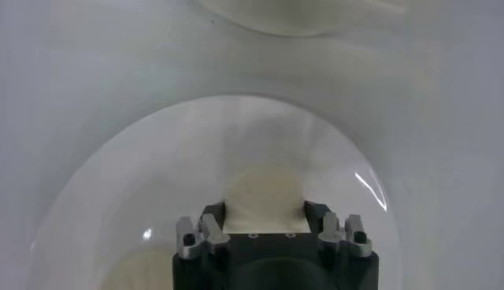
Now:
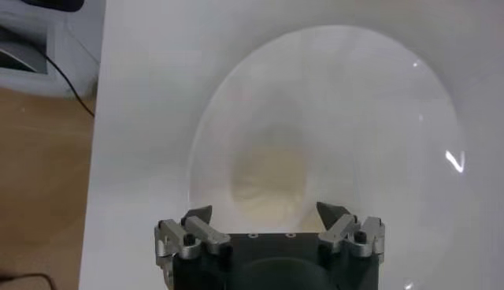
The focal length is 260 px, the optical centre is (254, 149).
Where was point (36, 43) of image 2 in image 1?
out of view
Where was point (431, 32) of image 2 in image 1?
[341, 81]
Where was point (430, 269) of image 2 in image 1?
out of view
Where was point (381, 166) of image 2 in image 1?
hidden
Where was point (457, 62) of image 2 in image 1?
[377, 111]
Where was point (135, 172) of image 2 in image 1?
out of view
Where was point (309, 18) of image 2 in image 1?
[185, 83]
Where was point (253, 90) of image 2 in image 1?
[111, 186]
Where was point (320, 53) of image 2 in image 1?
[196, 129]
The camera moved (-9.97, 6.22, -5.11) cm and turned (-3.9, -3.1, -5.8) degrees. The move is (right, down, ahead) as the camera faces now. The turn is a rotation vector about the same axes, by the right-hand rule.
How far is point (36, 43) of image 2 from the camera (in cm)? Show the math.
Same point in image 1: out of view, so can't triangulate
Estimated depth ≈ 68.2 cm
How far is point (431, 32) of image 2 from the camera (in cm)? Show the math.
Same point in image 1: (341, 81)
Lens distortion: small
With the camera's turn undone = (341, 81) rotated by (3.9, 3.1, 5.8) degrees = (366, 70)
Shift in x = 366 − 431 = -65 px
Pixels from centre = 366 − 254 = 112 px
Depth = (focal length × move right − pixels from centre × move ahead) ÷ shift = (260 × (-9.97) − 112 × (-5.11)) ÷ (-65) = (-2592.2 − (-572.32)) ÷ (-65) = -2019.88 ÷ (-65) = 31.1 cm
